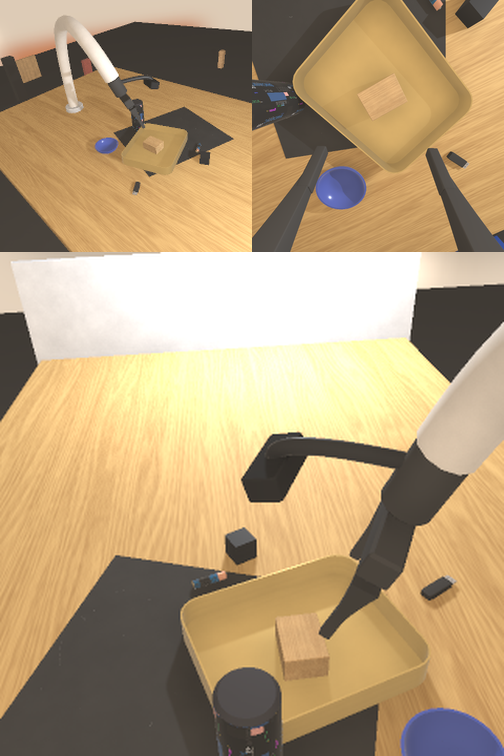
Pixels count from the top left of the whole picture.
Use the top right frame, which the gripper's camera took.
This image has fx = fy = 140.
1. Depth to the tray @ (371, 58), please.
22.2 cm
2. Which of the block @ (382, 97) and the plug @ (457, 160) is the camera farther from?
the plug
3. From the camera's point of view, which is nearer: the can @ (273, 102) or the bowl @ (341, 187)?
the can
